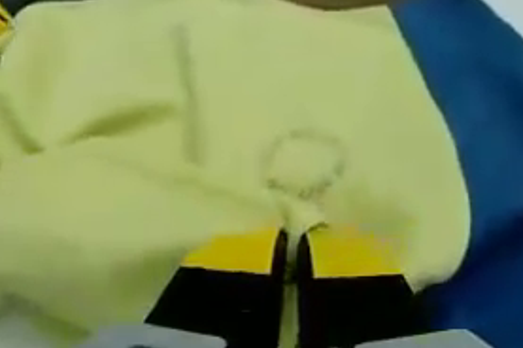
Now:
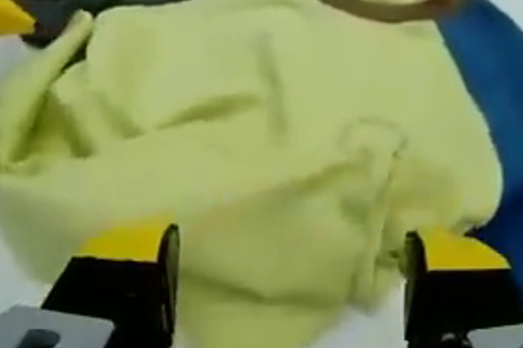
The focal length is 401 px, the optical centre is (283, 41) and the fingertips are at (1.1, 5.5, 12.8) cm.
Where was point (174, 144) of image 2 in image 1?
[74, 164]
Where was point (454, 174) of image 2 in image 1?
[408, 206]
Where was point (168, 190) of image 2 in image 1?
[66, 217]
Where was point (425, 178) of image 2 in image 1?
[370, 212]
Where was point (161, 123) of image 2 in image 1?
[66, 137]
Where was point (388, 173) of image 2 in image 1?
[320, 204]
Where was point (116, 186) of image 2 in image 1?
[6, 212]
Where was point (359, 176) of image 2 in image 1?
[286, 208]
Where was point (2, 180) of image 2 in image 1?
out of view
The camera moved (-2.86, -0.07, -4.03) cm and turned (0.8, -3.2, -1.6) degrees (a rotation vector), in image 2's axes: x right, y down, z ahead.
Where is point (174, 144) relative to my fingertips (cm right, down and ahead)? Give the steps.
Match in image 1: (74, 164)
Lens distortion: too large to triangulate
Depth ~ 19.8 cm
Right of the camera ~ -5.7 cm
Down from the camera ~ 5.3 cm
From the fingertips = (right, down, depth) - fingertips = (-5.7, 5.3, 19.8) - (1.1, 5.5, 12.8) = (-6.8, -0.2, 7.0) cm
If I closed now, would that point be between the fingertips? no
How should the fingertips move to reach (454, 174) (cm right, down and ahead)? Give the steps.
Match in image 1: (408, 206)
Lens distortion: noticeable, but triangulation still works here
Without the rotation = (408, 206) rotated by (-0.8, 3.2, 1.6) degrees = (429, 220)
Disparity in y = 220 - 174 = 46 px
Pixels from centre = 220 - 41 = 179 px
Depth = (focal length * move down - pixels from centre * move ahead) / disparity = (401 * (-0.07) - 179 * (-4.03)) / 46 = (-28.07 - (-721.37)) / 46 = 693.3 / 46 = 15.1 cm
Right of the camera ~ 7.1 cm
Down from the camera ~ 5.6 cm
From the fingertips = (right, down, depth) - fingertips = (7.1, 5.6, 15.1) - (1.1, 5.5, 12.8) = (6.0, 0.1, 2.3) cm
If I closed now, would that point be between the fingertips? no
